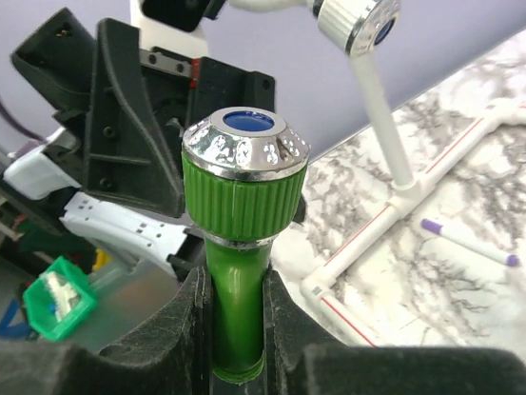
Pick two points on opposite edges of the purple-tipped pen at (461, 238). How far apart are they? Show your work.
Physical size: about 12.5 cm
Edge pixels: (421, 220), (519, 264)
Size in the image = sqrt((519 - 421)^2 + (264 - 220)^2) = 107 px
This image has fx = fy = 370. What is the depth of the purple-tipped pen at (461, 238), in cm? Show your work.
Distance = focal length * physical size / size in the image = 370 * 12.5 / 107 = 43.2 cm
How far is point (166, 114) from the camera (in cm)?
25.8
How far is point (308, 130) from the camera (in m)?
0.751
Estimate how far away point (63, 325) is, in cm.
79.0
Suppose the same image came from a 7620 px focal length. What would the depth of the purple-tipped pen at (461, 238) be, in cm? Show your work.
Distance = focal length * physical size / size in the image = 7620 * 12.5 / 107 = 890.2 cm
